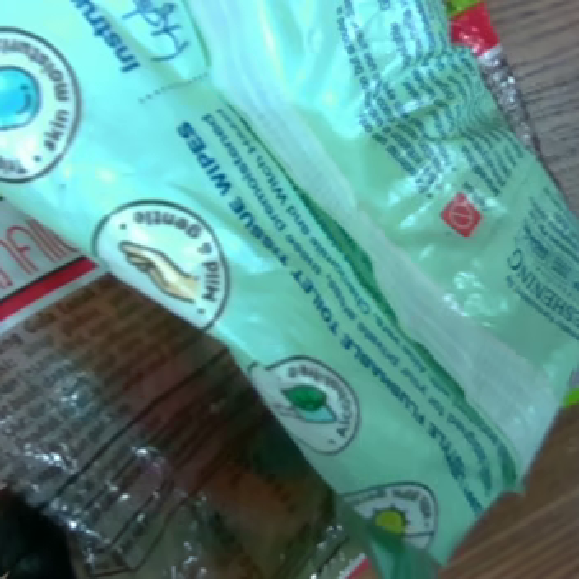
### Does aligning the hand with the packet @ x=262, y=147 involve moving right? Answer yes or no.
No.

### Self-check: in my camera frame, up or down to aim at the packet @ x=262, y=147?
Up.

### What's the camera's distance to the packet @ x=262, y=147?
6.4 centimeters.

